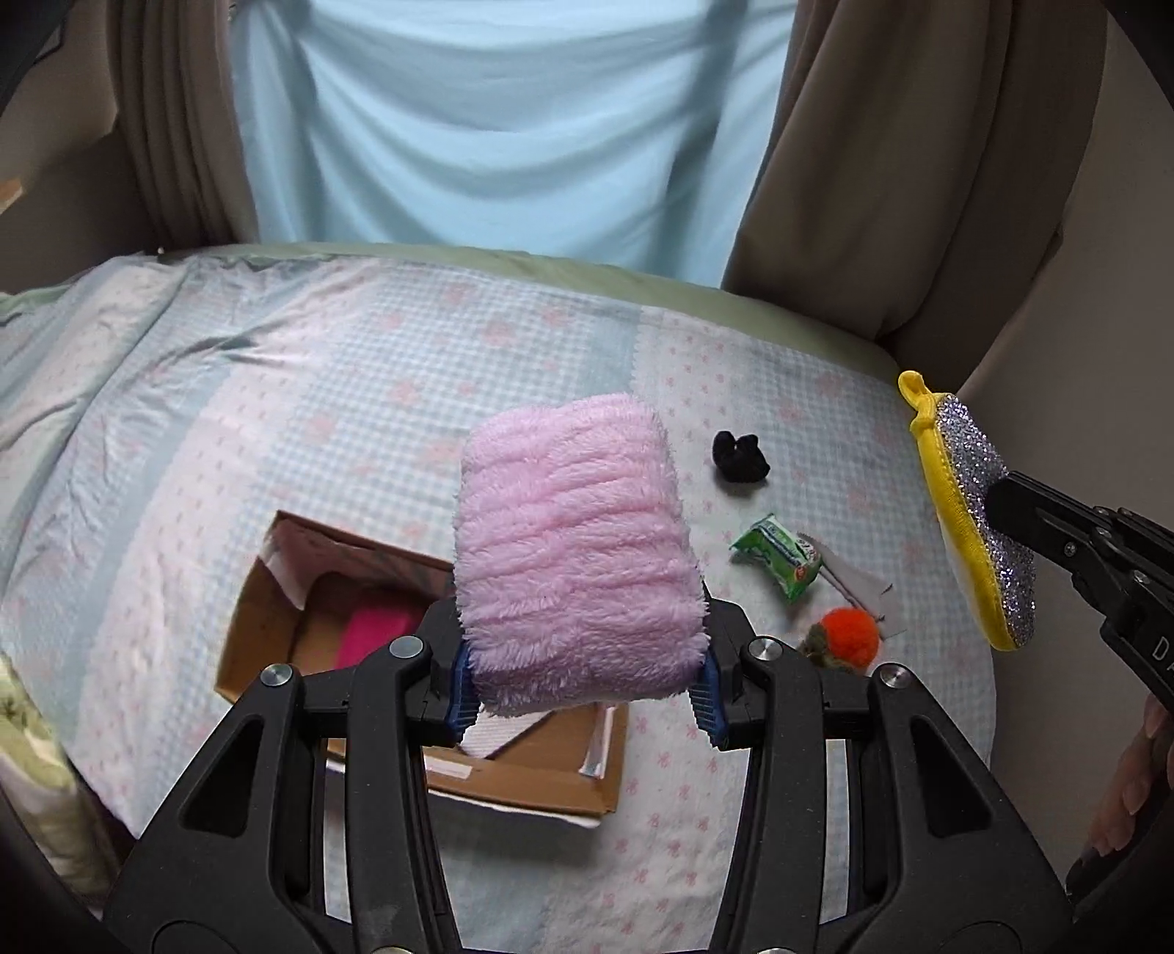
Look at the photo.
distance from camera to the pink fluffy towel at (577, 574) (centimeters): 7.9
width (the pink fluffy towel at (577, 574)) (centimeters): 4.6
